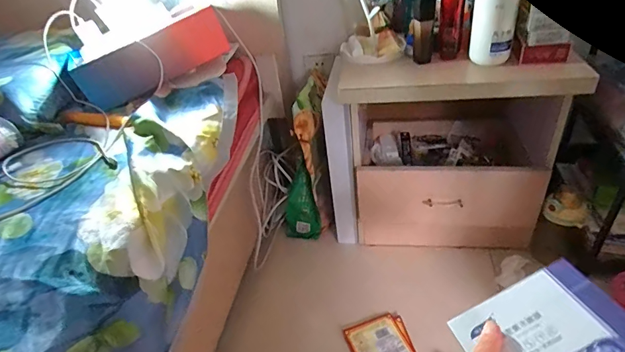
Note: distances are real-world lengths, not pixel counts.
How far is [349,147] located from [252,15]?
346 mm

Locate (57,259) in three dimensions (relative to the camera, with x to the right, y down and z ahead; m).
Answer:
(-0.275, 0.090, 0.422)

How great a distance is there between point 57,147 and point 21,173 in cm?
6.9

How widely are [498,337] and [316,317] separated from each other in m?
0.829

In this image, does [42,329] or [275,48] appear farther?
[275,48]

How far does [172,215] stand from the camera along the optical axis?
510 millimetres

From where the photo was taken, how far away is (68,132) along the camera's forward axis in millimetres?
697

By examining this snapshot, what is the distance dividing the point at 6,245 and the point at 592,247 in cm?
100.0

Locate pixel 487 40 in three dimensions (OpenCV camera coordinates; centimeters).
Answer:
(31.8, -24.7, 71.0)

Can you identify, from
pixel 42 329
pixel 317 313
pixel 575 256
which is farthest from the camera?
pixel 317 313

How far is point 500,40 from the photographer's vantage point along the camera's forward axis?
699mm

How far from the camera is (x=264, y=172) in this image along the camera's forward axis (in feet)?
3.403

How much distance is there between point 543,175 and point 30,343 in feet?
2.827

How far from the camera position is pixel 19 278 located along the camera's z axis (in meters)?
0.407

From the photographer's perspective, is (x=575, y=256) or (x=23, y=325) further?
(x=575, y=256)

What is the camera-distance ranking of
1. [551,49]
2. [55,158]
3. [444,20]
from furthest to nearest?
[444,20]
[551,49]
[55,158]

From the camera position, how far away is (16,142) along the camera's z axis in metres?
0.650

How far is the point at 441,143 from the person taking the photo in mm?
1056

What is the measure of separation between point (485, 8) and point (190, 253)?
650 mm

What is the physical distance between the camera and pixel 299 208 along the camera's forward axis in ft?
3.320

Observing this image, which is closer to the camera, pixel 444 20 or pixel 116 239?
pixel 116 239

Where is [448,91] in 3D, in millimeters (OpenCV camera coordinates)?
(249, -155, 716)

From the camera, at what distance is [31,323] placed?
364 millimetres
